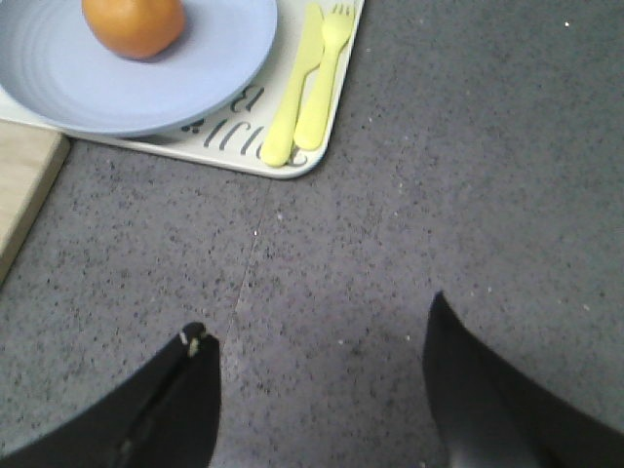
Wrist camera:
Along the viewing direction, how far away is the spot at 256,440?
I'd say 28.2cm.
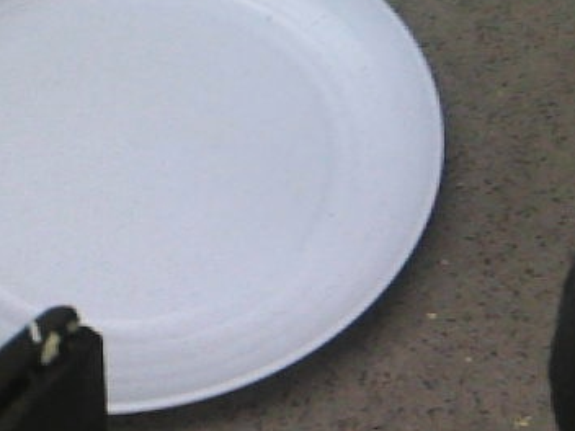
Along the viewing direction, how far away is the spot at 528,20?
I'd say 36.6cm.
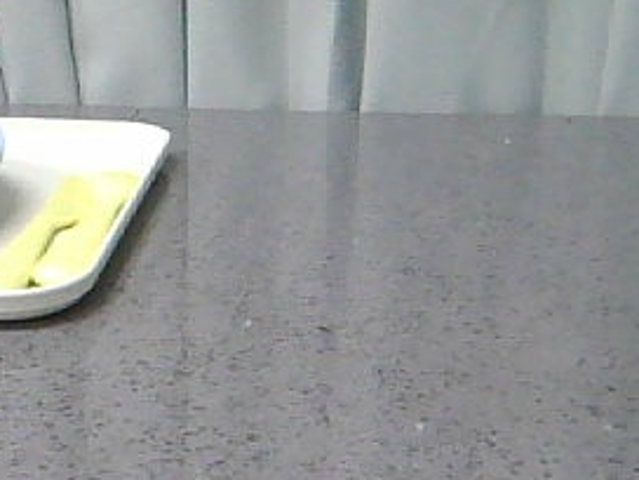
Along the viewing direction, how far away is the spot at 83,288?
I'd say 42.5cm.
